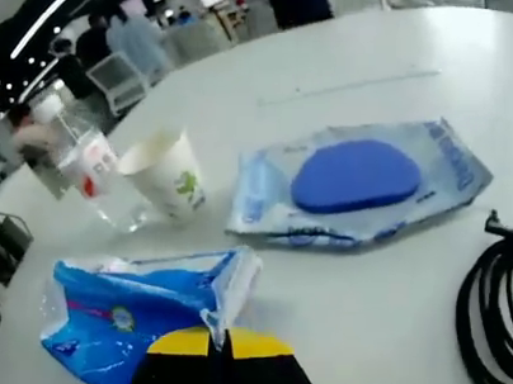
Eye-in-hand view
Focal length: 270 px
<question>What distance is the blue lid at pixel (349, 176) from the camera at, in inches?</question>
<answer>8 in from the camera.</answer>
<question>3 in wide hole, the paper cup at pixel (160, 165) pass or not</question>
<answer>yes</answer>
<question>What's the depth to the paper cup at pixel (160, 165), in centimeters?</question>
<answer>The paper cup at pixel (160, 165) sits about 22 cm away.</answer>
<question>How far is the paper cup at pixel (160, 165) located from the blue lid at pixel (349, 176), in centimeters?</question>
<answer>My estimate is 15 cm.</answer>
